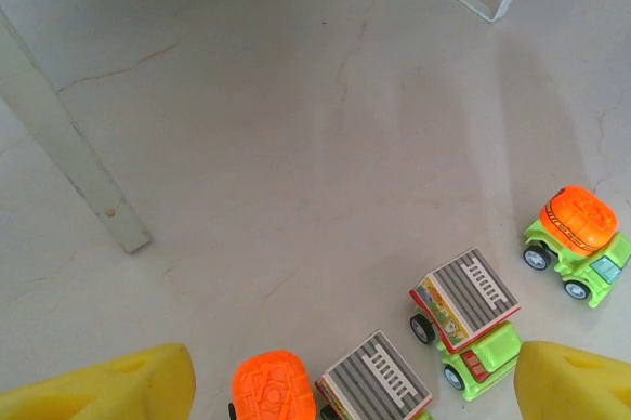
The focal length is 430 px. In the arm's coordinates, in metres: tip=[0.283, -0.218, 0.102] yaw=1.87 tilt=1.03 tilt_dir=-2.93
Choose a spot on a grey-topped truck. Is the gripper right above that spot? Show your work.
Grey-topped truck: pixel (379, 391)
Where the gripper would land: (331, 401)
Gap right in the picture ≈ 0.015 m
Gap up in the picture ≈ 0.003 m
Picture right, in the arm's axes = (cos(yaw), sin(yaw)) = (cos(1.87), sin(1.87)) = (-0.295, 0.956)
Picture up, in the arm's axes = (-sin(yaw), cos(yaw)) = (-0.956, -0.295)
Move = gap right · picture right + gap up · picture up = 0.015 · (-0.295, 0.956) + 0.003 · (-0.956, -0.295) = (-0.007, 0.013) m
New position = tip + move = (0.283, -0.218) + (-0.007, 0.013) = (0.276, -0.205) m
Length of the move = √((-0.007)² + 0.013²) = 0.015 m
Lined up (within 0.02 m)? 0.015 < 0.02, so yes
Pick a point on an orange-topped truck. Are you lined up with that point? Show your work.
Orange-topped truck: pixel (578, 231)
Where the gripper would land: (331, 401)
Gap right in the picture ≈ 0.107 m
Gap up in the picture ≈ 0.069 m
Picture right, in the arm's axes = (cos(yaw), sin(yaw)) = (cos(1.87), sin(1.87)) = (-0.295, 0.956)
Picture up, in the arm's axes = (-sin(yaw), cos(yaw)) = (-0.956, -0.295)
Move = gap right · picture right + gap up · picture up = 0.107 · (-0.295, 0.956) + 0.069 · (-0.956, -0.295) = (-0.098, 0.082) m
New position = tip + move = (0.283, -0.218) + (-0.098, 0.082) = (0.185, -0.136) m
Length of the move = √((-0.098)² + 0.082²) = 0.128 m
Lined up (within 0.02 m)? 0.128 ≥ 0.02, so no
